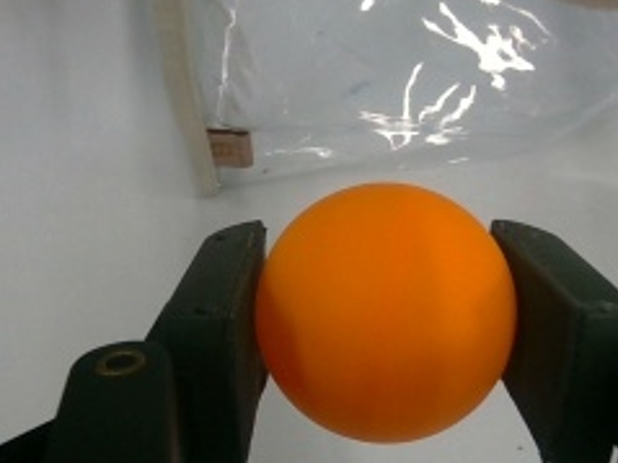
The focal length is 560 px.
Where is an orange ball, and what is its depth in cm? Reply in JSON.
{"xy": [386, 311], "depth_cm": 8.3}
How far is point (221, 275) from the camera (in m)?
0.088
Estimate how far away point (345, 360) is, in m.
0.084
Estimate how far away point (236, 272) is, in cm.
8.9
